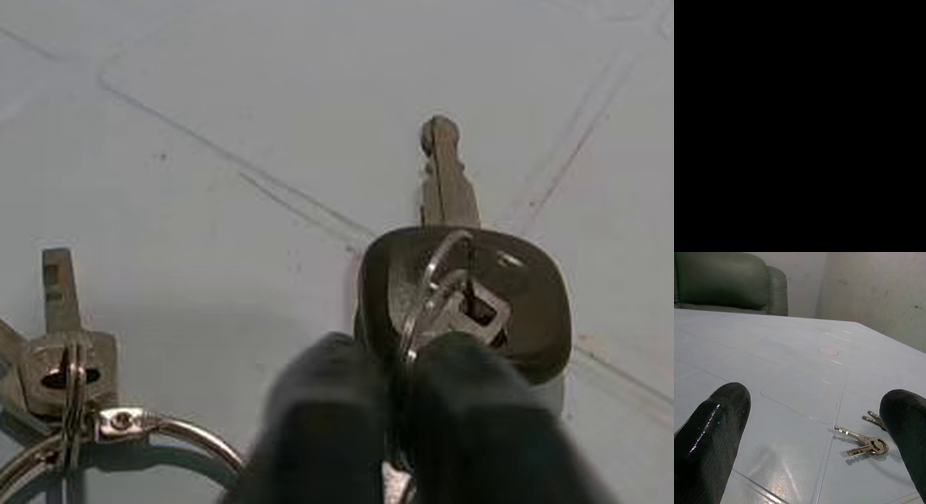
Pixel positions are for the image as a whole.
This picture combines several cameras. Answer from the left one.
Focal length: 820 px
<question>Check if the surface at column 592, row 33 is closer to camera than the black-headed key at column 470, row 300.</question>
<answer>nope</answer>
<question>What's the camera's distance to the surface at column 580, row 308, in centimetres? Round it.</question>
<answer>14 cm</answer>
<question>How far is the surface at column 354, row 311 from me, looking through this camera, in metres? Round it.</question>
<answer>0.13 m</answer>
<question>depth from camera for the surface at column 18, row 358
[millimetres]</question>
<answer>119 mm</answer>
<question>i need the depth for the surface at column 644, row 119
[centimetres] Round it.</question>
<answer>18 cm</answer>
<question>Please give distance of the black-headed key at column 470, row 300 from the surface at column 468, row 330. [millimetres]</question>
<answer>6 mm</answer>
